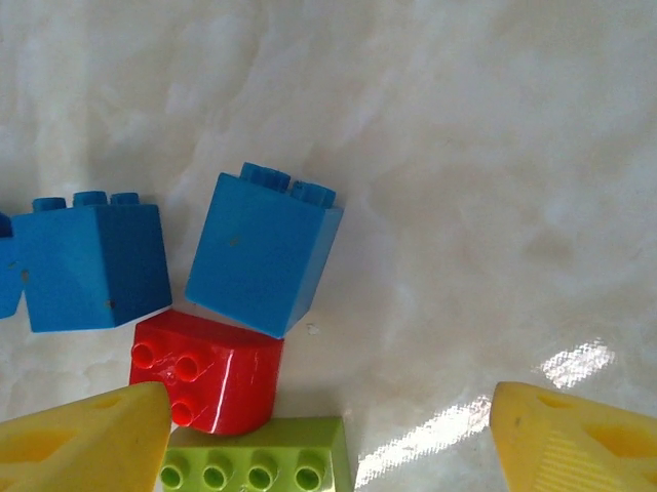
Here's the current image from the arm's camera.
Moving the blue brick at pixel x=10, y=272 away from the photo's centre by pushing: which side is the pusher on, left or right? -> Right
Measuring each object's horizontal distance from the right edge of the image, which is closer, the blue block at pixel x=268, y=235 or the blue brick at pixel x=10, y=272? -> The blue block
